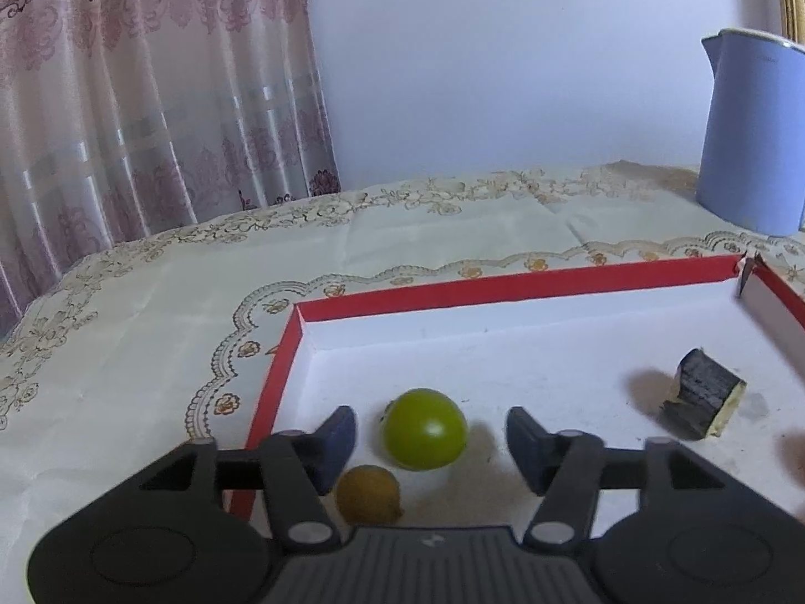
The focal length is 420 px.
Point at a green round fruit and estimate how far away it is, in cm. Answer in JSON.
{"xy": [423, 426], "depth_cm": 16.0}
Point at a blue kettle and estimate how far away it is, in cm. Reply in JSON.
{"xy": [759, 173], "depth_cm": 33.1}
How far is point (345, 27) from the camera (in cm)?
92.3
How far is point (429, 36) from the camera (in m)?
0.889
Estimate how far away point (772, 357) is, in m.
0.200
